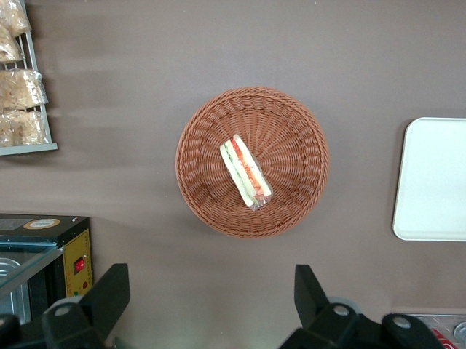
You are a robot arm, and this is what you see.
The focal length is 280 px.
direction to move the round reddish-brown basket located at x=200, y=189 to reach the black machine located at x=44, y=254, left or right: left
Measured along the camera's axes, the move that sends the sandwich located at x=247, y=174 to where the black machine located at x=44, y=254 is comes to 342 millimetres to the left, 136 millimetres down and 31 millimetres back.
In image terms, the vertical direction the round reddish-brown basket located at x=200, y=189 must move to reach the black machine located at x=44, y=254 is down.
